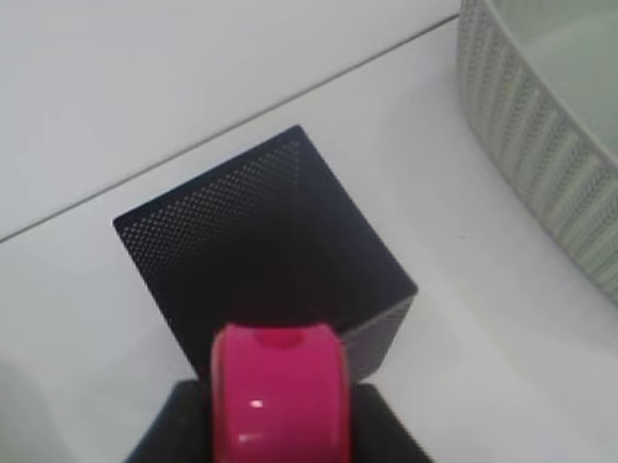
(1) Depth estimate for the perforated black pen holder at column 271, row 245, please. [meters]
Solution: 0.231
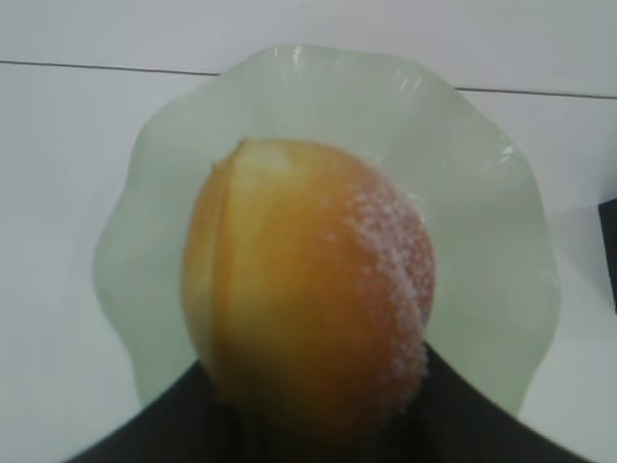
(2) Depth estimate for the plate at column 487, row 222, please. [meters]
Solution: 0.261
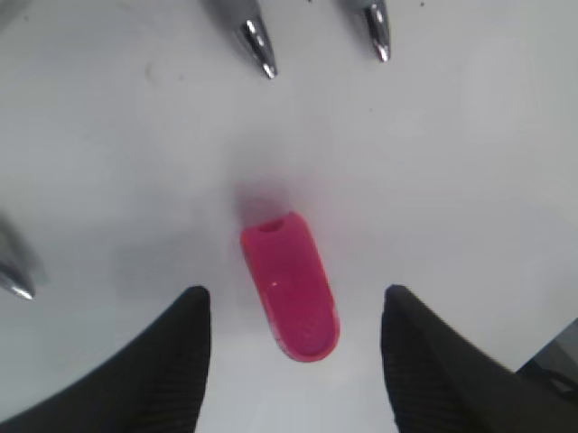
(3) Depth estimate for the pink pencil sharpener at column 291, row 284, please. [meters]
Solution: 0.116
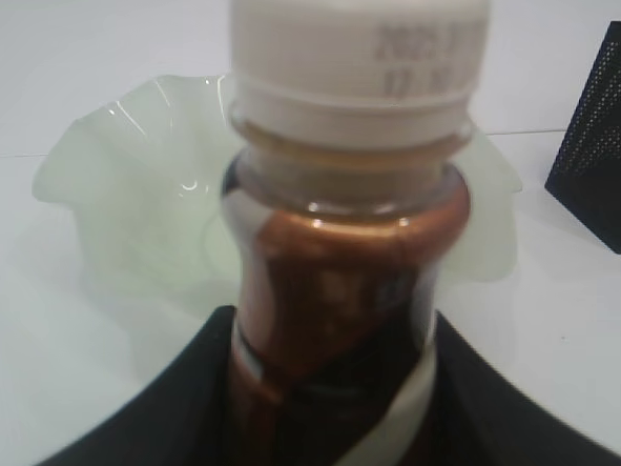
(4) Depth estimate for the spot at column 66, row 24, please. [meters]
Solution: 0.524
